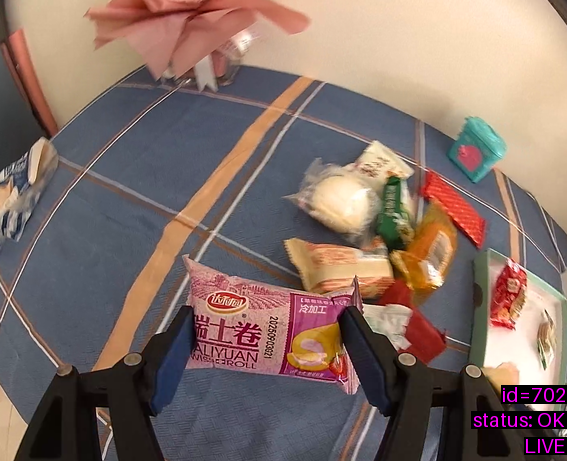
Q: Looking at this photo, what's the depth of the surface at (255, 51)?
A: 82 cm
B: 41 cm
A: B
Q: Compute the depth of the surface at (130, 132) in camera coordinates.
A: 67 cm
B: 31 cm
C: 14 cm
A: B
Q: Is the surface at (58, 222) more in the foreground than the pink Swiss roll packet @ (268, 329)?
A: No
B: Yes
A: A
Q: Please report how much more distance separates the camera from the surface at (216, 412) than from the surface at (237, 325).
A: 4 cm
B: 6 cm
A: B
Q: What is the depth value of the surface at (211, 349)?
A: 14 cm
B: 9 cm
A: B
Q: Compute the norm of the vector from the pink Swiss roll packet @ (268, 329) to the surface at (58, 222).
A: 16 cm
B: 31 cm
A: B
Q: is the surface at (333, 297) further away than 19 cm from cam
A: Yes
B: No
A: B
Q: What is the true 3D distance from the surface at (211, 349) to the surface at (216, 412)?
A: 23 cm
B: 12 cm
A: B
